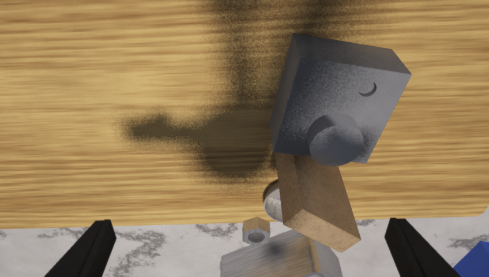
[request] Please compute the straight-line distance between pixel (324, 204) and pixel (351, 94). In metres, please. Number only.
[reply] 0.074
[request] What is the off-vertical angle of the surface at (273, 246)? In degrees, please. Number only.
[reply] 0
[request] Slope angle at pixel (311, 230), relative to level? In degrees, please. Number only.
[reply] 0
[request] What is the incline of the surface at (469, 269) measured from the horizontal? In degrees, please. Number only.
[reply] 90
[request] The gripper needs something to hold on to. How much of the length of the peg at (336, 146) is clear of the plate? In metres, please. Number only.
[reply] 0.013
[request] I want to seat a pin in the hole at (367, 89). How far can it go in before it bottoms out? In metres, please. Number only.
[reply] 0.004
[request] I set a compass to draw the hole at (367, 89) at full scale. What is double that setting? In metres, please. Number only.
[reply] 0.011
